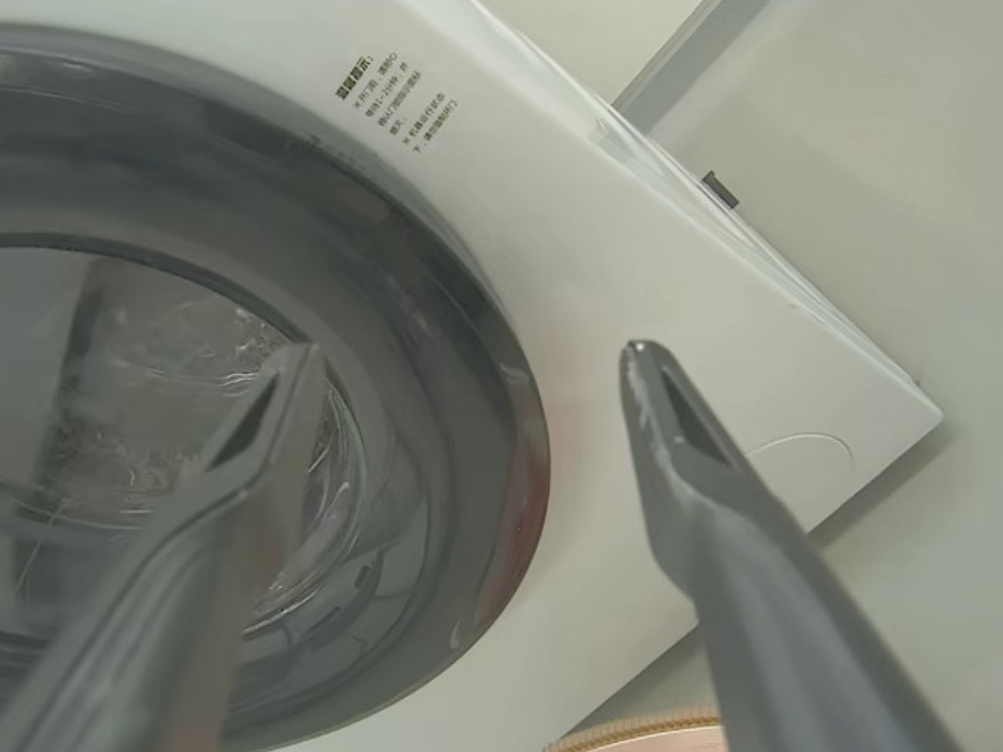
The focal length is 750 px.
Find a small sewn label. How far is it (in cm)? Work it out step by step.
Position in the image: (385, 86)
Edges: (352, 63), (441, 129)
Apparent size = √((441 - 352)² + (129 - 63)²) = 111 px
Actual size ≈ 4.7 cm
Depth = focal length · actual size / apparent size = 750 · 4.7 / 111 = 31.8 cm
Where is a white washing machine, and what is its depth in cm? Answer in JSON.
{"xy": [25, 117], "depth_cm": 29.2}
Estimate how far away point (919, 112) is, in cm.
67.8
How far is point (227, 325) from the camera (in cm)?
39.7
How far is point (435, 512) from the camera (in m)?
0.431
